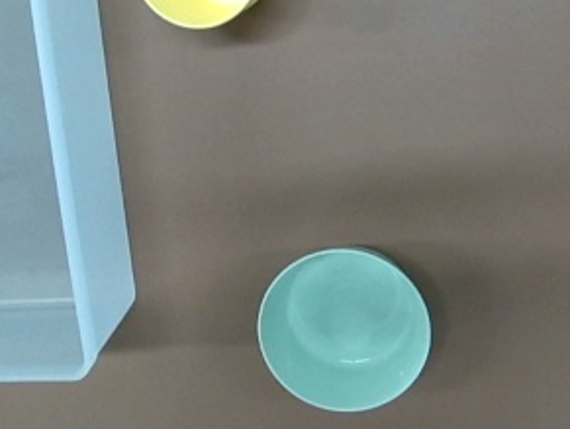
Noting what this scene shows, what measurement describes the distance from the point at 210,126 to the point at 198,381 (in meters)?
0.20

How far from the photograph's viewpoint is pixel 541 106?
0.51 metres

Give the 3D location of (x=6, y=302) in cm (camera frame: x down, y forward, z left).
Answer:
(6.7, 62.1, 21.2)

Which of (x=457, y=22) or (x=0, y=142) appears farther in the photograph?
(x=0, y=142)

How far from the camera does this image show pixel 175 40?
54.3cm

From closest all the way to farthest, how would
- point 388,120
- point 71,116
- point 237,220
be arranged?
point 71,116
point 388,120
point 237,220

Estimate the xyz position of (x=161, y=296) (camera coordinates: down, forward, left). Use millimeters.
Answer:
(62, 599, 92)

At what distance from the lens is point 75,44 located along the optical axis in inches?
19.82

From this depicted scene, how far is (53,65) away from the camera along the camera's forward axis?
47.0 centimetres

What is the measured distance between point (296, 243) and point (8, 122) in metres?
0.23

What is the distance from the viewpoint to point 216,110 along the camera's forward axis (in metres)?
0.55

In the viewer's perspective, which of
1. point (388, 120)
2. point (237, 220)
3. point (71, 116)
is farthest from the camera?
point (237, 220)

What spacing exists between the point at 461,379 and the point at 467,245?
0.11 metres

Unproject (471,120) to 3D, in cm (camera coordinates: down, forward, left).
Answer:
(-6.6, 52.1, -13.1)

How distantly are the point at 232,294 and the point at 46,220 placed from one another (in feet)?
0.49

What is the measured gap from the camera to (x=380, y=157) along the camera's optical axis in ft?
1.77

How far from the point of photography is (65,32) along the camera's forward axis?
48.9 cm

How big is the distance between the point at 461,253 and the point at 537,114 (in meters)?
0.12

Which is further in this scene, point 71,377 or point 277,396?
point 277,396

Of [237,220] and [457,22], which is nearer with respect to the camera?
[457,22]

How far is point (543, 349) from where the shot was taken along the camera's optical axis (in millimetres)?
557

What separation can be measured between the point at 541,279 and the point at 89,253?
0.32m

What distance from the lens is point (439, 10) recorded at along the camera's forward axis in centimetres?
50.4
